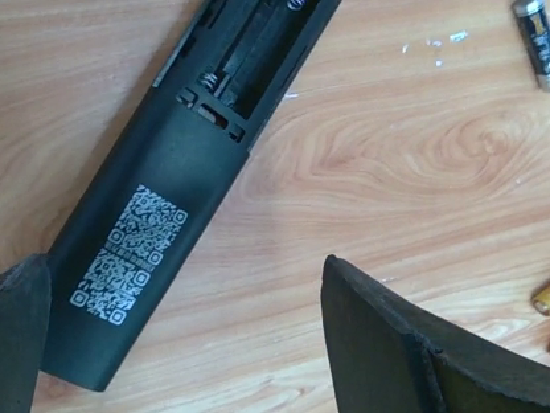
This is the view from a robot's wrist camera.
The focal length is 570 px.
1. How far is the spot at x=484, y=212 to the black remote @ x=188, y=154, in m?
roughly 0.15 m
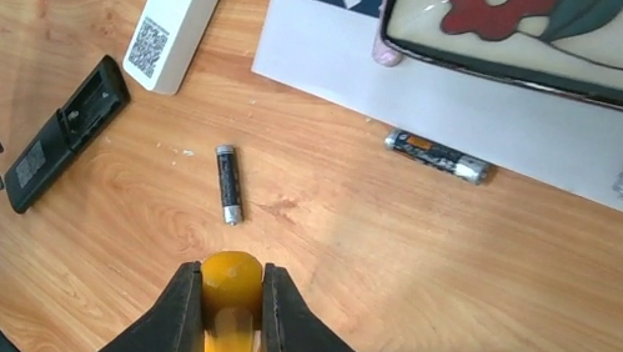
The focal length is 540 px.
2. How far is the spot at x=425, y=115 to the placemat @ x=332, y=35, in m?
roughly 0.06 m
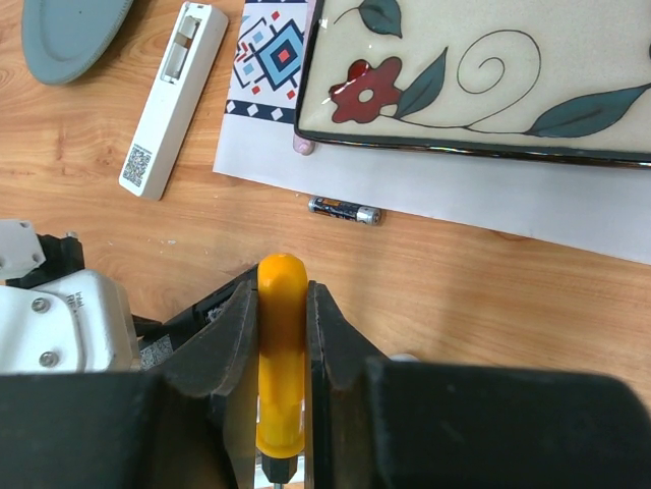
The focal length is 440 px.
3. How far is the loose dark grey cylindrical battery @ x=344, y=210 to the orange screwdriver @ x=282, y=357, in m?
roughly 0.13 m
